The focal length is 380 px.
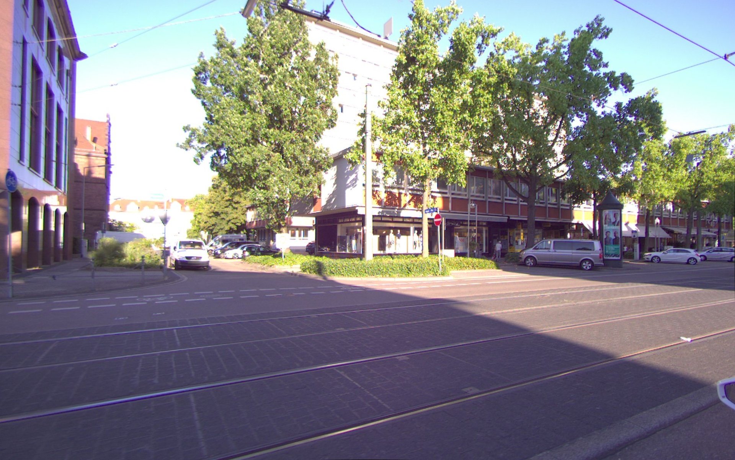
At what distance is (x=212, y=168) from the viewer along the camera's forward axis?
104 feet

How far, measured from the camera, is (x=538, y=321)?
7.62m

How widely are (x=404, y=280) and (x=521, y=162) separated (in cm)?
1664

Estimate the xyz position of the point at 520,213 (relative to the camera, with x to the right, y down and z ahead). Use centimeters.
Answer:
(1460, -178, 3660)

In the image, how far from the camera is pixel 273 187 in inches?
974

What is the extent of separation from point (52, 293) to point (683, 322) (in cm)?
1826

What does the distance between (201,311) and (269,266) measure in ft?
53.9

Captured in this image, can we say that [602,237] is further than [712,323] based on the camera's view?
Yes

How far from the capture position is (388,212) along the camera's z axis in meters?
28.4

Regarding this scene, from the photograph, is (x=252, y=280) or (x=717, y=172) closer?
(x=252, y=280)

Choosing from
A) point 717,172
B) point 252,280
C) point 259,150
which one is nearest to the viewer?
point 252,280

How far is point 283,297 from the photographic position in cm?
1237

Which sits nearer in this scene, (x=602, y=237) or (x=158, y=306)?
(x=158, y=306)

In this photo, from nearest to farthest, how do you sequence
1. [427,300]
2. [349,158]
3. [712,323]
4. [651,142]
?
[712,323] → [427,300] → [349,158] → [651,142]

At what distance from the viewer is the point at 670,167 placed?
1589 inches

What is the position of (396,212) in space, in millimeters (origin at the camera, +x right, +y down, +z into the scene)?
(1957, -1450, 28760)

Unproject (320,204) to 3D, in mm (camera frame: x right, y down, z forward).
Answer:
(-4129, -2228, 31332)

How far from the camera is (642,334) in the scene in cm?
656

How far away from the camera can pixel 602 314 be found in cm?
832

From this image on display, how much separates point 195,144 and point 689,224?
219ft

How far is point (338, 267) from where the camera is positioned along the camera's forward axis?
62.4ft

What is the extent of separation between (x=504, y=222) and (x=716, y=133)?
2797cm

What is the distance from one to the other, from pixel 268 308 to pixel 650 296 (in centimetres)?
1120
